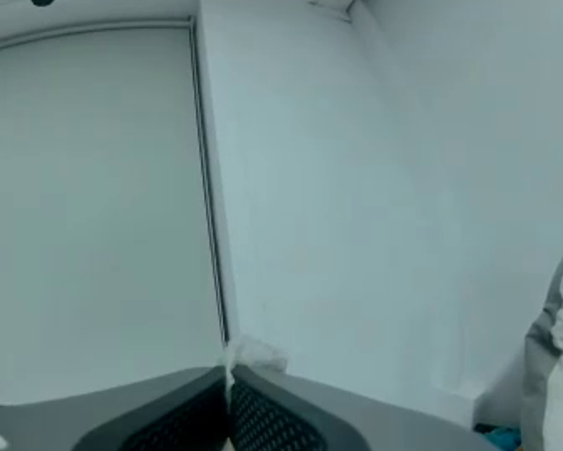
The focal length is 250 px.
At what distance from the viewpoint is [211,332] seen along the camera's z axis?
3.075ft

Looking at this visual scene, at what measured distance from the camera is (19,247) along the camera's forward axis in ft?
2.261

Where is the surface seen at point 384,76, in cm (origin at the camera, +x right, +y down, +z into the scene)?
(63.1, -87.4, 138.4)

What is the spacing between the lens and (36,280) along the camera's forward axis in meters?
0.696

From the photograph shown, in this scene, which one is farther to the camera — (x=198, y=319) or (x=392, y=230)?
(x=392, y=230)

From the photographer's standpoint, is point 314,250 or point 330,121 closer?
point 314,250

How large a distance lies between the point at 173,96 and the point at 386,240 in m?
1.209

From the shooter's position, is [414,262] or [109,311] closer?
[109,311]

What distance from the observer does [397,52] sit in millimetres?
1284

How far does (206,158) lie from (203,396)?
3.662 ft

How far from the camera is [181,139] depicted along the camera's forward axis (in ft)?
3.511

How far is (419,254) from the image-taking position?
119.9cm

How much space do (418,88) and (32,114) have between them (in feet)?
6.370

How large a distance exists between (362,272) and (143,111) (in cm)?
121.9

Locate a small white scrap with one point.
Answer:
(255, 359)

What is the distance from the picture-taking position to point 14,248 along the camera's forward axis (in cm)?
67.8

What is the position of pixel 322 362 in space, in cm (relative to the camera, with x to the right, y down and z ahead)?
(16.9, 51.3, 88.8)

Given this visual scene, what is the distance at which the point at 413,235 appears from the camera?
1202 mm
